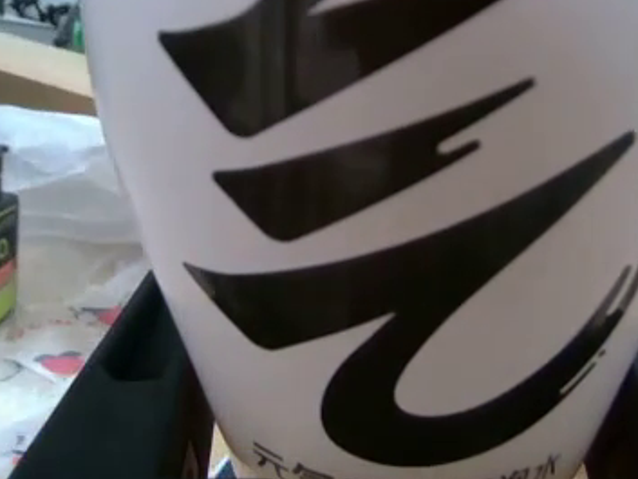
<question>depth from camera for the spot at pixel (449, 355)
Reply in plain English.</question>
<answer>I'd estimate 2.5 in.</answer>
<question>Tell me which of the spot at pixel (111, 199) and the spot at pixel (555, 183) sits nearer to the lens. Reply in plain English.</question>
<answer>The spot at pixel (555, 183) is nearer the lens.</answer>
<question>Which object lies further away from the lens, the spot at pixel (31, 0) or the spot at pixel (400, 302)? Reply in plain English.</question>
<answer>The spot at pixel (31, 0) is deeper.</answer>
<question>Which object has the greater depth, the spot at pixel (28, 250) or the spot at pixel (17, 80)? Reply in plain English.</question>
<answer>The spot at pixel (17, 80) lies farther out.</answer>
